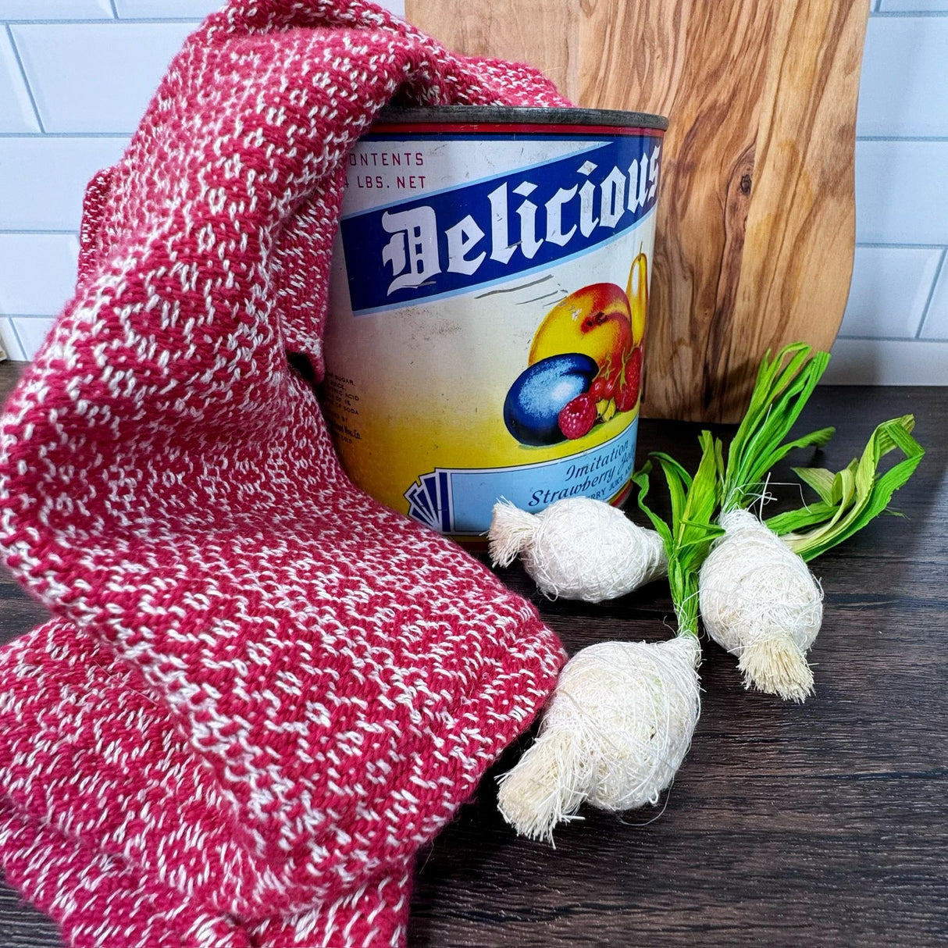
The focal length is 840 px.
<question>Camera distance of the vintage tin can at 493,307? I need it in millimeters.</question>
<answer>~371 mm</answer>
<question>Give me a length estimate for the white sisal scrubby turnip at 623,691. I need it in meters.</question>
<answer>~0.152 m</answer>
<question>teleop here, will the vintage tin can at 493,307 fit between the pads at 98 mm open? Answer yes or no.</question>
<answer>No</answer>
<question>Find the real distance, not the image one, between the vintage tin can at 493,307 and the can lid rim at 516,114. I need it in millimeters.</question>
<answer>~79 mm</answer>
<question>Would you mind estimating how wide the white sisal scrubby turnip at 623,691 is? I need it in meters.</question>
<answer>~0.050 m</answer>
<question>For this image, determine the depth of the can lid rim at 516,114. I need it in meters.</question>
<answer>~0.337 m</answer>
